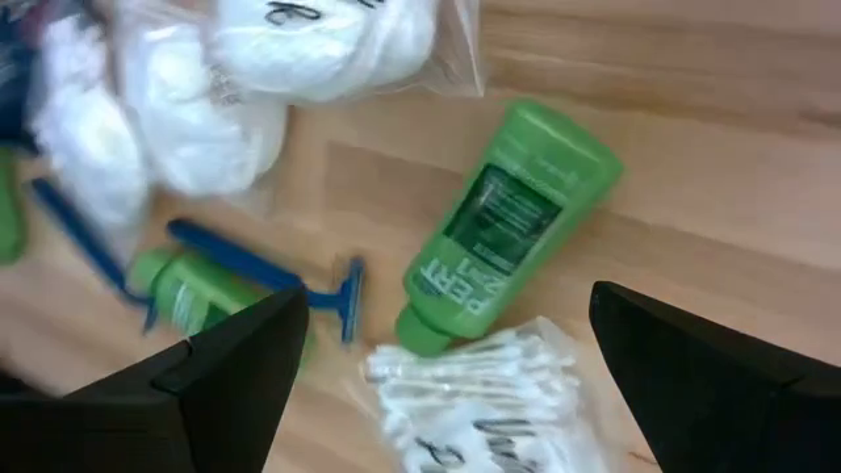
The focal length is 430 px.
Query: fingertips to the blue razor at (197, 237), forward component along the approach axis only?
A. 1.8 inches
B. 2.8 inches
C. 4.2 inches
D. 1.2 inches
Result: C.
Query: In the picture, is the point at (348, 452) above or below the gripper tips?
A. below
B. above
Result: A.
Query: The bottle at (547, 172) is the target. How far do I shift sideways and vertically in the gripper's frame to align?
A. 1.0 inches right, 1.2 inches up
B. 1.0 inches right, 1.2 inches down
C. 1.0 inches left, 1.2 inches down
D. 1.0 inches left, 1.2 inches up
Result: A.
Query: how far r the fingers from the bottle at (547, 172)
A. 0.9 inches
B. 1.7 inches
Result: B.
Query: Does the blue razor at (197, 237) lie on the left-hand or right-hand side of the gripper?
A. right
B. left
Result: B.
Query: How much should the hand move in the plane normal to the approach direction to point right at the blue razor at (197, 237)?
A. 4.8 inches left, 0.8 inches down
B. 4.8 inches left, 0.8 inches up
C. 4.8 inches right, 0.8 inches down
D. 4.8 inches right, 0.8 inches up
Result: A.
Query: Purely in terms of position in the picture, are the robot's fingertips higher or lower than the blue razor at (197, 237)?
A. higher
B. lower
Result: B.
